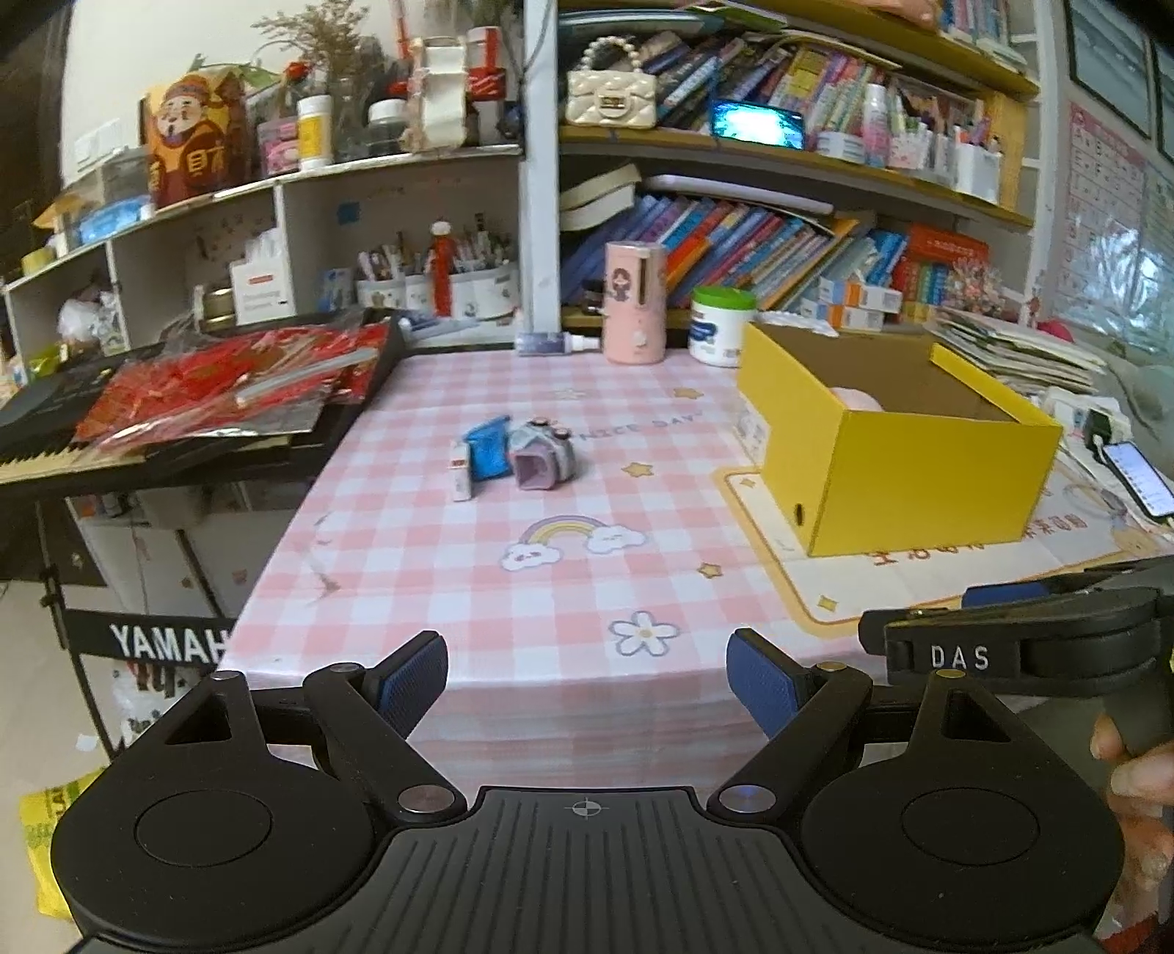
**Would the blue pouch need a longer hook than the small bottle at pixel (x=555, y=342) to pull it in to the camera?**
No

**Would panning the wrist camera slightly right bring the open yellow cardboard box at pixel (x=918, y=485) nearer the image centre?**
Yes

